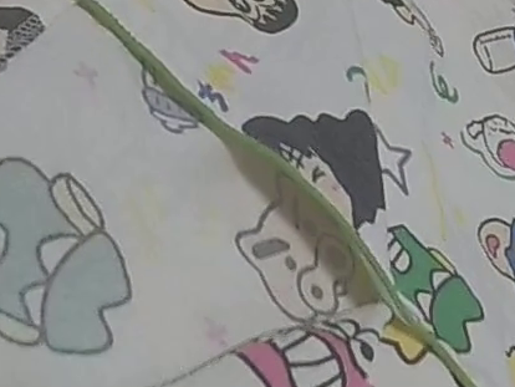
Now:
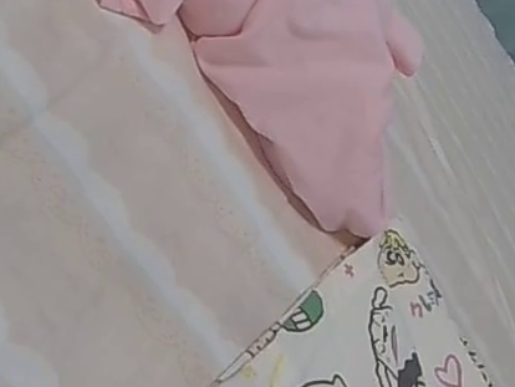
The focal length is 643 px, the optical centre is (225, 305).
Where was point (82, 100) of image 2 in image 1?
out of view
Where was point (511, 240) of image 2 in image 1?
out of view
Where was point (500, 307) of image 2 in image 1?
out of view
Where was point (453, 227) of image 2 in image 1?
out of view
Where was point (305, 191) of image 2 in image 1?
out of view
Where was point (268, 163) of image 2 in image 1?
out of view
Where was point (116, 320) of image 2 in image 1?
out of view
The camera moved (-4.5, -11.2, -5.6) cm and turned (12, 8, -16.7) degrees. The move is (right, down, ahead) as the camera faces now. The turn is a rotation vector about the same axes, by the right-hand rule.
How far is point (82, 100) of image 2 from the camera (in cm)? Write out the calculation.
In image 1: out of view, so can't triangulate
Estimated depth ≈ 24.7 cm
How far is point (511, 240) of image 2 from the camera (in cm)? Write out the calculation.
In image 1: out of view, so can't triangulate
Estimated depth ≈ 65.6 cm
